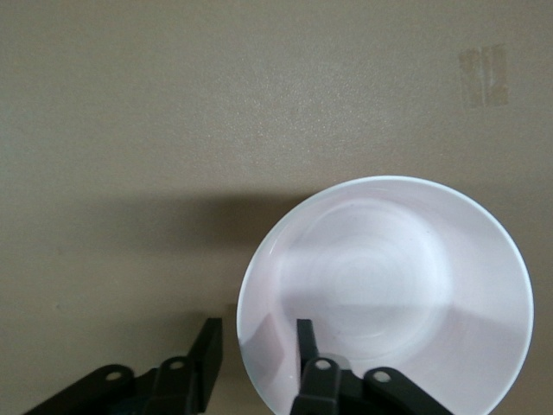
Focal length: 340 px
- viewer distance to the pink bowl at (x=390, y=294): 177 mm
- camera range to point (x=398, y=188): 145 mm
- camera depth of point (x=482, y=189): 171 mm
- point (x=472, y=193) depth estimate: 171 mm
